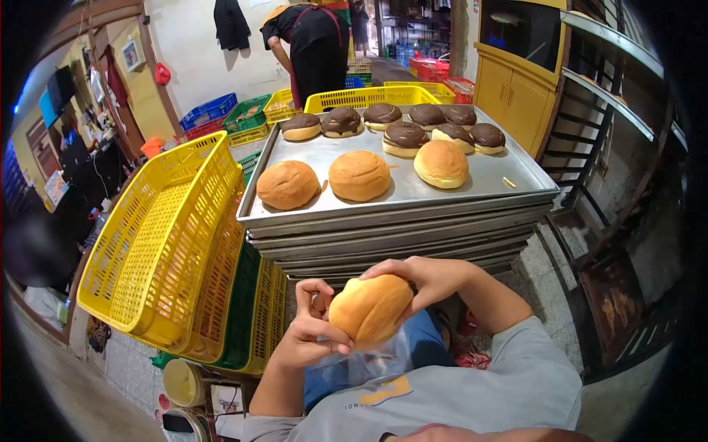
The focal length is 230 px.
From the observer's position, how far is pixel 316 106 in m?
0.991

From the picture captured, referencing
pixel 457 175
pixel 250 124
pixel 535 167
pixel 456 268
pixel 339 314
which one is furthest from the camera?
pixel 250 124

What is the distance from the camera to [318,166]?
19.71 inches

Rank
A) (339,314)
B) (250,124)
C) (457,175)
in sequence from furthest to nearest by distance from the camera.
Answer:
(250,124), (457,175), (339,314)

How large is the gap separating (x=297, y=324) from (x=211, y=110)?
2434 mm

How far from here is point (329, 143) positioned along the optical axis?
576 mm

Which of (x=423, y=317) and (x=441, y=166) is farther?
(x=423, y=317)

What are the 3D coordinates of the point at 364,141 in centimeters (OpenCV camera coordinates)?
(4.3, -19.0, 56.4)

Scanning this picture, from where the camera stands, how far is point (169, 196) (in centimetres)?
63.0

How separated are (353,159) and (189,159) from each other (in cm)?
61.7

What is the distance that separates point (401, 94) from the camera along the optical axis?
1055mm

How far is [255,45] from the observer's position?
5.369 ft

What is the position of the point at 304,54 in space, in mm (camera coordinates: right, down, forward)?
(-237, -886, 999)

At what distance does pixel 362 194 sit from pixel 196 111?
2712 mm

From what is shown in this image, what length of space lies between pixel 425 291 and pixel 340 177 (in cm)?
23.1

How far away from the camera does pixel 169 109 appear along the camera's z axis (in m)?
2.025

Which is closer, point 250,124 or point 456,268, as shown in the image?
point 456,268

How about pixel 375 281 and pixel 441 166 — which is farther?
pixel 441 166

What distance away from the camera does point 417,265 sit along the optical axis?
0.259 meters

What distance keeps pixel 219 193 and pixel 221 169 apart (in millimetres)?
70

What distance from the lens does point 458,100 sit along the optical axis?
5.257ft

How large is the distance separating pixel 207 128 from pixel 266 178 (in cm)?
220.4

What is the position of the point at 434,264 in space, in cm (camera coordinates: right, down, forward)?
(10.7, 6.0, 26.2)
